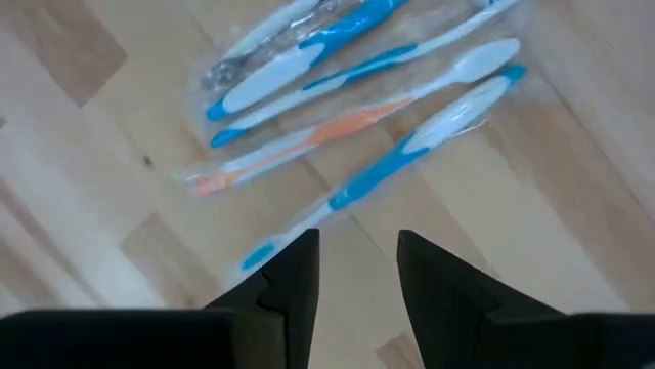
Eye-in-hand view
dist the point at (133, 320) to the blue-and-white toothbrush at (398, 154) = 6 in.
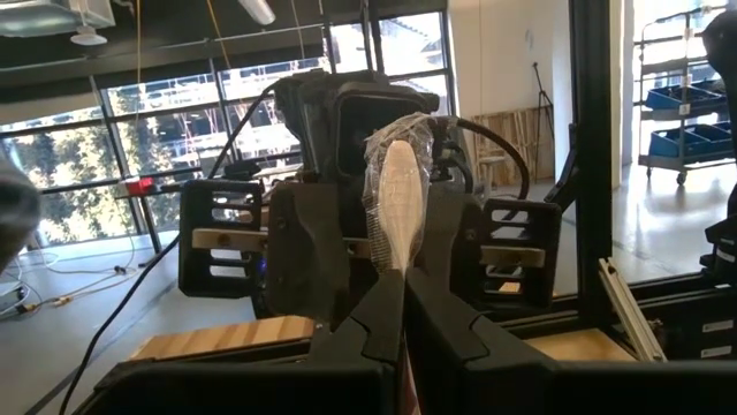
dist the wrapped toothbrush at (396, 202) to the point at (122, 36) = 195 in.
